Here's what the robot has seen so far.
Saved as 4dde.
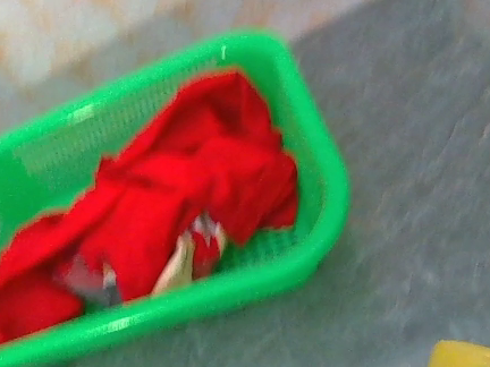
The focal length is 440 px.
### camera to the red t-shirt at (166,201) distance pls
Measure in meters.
0.355 m

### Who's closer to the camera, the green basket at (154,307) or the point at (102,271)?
The green basket at (154,307)

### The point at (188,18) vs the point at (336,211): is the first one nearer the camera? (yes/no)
No

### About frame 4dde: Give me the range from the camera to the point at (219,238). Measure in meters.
0.367 m

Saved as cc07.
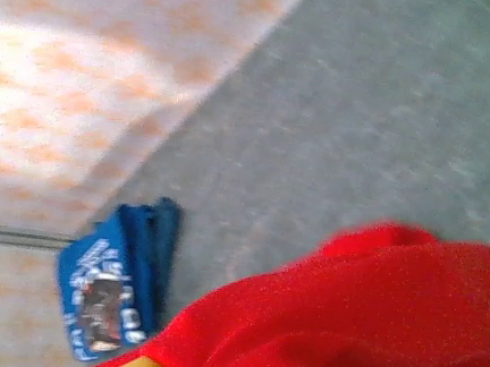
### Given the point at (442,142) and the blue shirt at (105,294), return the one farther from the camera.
The blue shirt at (105,294)

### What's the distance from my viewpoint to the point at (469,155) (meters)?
0.384 m

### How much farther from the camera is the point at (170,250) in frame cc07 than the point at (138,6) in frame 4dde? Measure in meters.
0.171 m

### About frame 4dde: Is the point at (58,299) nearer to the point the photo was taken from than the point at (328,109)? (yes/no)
Yes

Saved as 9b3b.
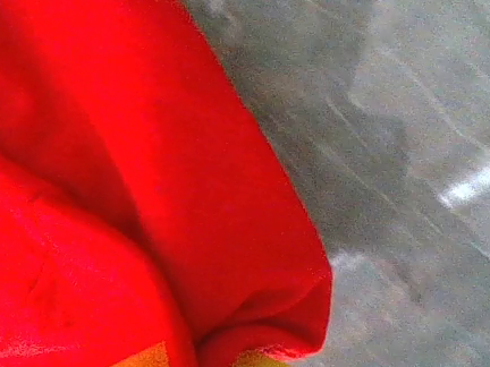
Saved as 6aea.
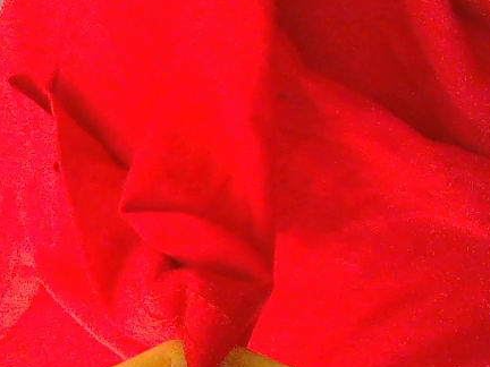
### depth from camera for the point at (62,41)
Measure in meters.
0.192 m

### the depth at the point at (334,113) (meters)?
0.148 m

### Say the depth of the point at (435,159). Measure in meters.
0.135 m

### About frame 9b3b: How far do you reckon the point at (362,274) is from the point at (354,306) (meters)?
0.009 m

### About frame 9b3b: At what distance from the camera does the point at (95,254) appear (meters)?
0.090 m

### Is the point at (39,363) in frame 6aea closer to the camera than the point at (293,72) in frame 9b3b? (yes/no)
No

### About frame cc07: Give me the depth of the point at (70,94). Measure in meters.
0.648 m

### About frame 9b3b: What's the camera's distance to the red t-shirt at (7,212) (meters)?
0.095 m

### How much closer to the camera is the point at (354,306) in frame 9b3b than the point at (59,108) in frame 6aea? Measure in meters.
0.085 m

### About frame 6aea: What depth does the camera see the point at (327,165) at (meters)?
0.155 m

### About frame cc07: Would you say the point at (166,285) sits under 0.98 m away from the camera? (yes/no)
Yes

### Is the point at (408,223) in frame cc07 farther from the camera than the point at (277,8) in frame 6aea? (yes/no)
Yes

